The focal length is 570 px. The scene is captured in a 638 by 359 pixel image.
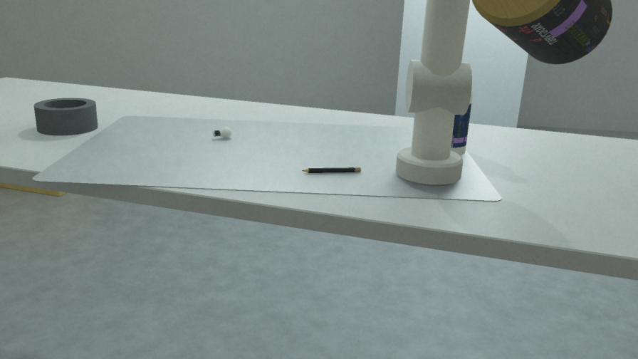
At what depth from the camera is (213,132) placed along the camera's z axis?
3.490ft

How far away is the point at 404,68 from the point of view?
2.879 metres

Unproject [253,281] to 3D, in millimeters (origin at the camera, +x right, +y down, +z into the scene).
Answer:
(-223, 346, 1943)

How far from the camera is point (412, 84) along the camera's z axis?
2.735 ft

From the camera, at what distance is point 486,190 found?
864 mm

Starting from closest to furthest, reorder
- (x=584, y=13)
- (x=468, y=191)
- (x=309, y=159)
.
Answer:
(x=584, y=13) → (x=468, y=191) → (x=309, y=159)

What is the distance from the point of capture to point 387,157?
1001 mm

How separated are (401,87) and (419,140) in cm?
209.2

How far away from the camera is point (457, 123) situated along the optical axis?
1.007 meters

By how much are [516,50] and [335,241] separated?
4.259 ft

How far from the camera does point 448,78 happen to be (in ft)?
2.728

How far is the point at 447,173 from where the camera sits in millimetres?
866

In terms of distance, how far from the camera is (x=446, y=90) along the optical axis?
832 mm

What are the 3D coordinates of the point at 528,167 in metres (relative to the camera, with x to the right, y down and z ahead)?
(0.359, -0.020, 0.983)

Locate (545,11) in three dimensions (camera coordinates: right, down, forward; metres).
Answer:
(0.152, -0.113, 0.385)

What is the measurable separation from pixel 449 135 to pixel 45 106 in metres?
0.735

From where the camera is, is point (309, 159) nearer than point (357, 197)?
No

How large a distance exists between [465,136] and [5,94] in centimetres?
107.4

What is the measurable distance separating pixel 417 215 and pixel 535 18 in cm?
41.0

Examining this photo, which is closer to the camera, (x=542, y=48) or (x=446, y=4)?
(x=542, y=48)

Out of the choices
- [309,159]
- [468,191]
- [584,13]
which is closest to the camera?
[584,13]

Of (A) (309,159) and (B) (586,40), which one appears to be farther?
(A) (309,159)

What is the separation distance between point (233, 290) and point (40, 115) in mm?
986
